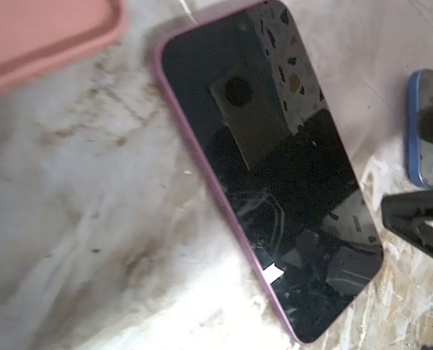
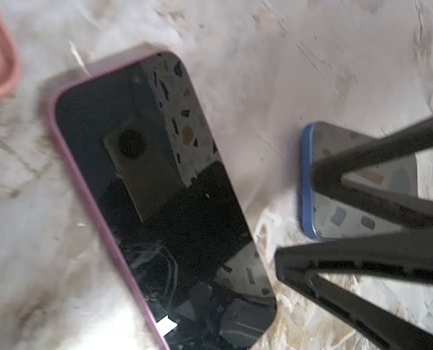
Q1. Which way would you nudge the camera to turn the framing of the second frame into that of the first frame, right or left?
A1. left

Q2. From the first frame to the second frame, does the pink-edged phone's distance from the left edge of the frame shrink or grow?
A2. shrink

